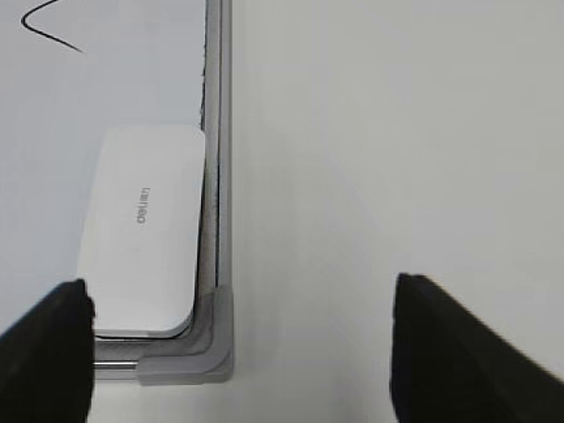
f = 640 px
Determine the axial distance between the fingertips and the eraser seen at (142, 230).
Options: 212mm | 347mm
212mm
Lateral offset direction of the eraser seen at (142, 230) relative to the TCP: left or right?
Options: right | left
left
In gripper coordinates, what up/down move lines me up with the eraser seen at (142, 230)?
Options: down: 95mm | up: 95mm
down: 95mm
